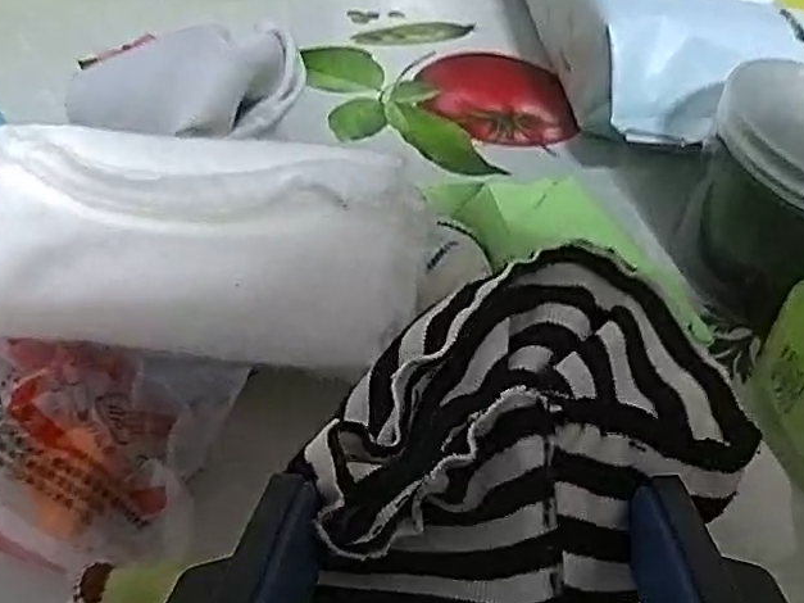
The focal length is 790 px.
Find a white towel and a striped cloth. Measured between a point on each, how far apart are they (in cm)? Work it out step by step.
White towel: pixel (255, 253), depth ≈ 14.7 cm
Striped cloth: pixel (476, 474), depth ≈ 11.7 cm
Gap across the image ≈ 5.4 cm
Depth gap = 14.7 - 11.7 = 3.0 cm
Straight-line distance = √(gap across the image² + depth gap²) = √(5.4² + 3.0²) = 6.2 cm
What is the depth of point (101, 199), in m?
0.148
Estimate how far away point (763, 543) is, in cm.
15.7
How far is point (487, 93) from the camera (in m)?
0.302
